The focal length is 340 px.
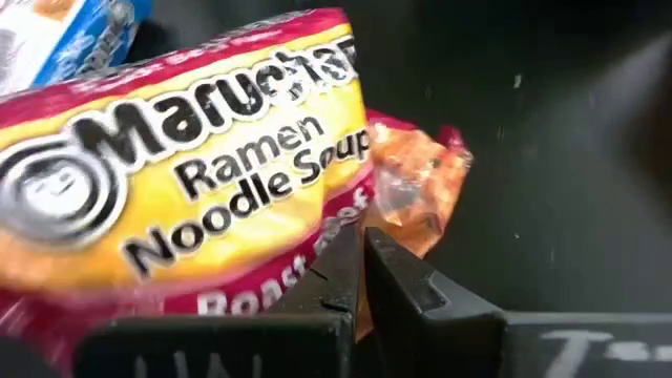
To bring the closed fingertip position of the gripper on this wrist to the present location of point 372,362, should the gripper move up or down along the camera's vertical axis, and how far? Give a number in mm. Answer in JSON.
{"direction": "down", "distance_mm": 39}

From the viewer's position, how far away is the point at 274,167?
86mm

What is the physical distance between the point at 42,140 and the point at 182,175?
2.8 cm

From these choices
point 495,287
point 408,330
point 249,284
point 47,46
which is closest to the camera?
point 408,330

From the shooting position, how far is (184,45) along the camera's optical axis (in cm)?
17.1

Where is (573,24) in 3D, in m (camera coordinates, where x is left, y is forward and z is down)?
(-0.106, 0.150, -0.071)

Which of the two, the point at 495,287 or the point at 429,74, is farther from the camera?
the point at 429,74

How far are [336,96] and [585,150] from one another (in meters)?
0.10

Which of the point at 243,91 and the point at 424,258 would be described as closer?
the point at 243,91

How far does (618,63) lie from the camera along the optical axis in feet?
0.46

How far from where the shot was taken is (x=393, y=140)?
0.11 m

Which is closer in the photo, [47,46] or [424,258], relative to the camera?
[424,258]

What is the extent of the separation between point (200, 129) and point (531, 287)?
0.375 ft

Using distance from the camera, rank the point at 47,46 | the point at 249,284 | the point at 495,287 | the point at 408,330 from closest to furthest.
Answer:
the point at 408,330
the point at 249,284
the point at 495,287
the point at 47,46

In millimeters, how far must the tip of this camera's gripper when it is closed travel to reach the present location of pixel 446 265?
32

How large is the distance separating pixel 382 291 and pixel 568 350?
4.8cm

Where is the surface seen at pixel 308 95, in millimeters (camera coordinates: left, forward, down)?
(7, 91, -24)

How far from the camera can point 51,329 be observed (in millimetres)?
73

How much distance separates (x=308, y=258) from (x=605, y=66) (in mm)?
147

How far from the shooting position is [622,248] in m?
0.12

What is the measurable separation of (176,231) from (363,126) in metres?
0.06

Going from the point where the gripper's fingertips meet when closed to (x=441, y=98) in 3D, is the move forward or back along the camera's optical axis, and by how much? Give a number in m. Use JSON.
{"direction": "forward", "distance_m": 0.035}

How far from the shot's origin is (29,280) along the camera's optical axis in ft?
0.23

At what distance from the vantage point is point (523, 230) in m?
0.12

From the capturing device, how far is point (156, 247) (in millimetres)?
76

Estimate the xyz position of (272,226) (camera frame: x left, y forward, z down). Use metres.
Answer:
(0.015, 0.085, 0.010)

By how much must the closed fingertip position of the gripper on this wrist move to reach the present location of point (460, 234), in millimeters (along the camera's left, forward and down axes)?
(-35, 14, -1)
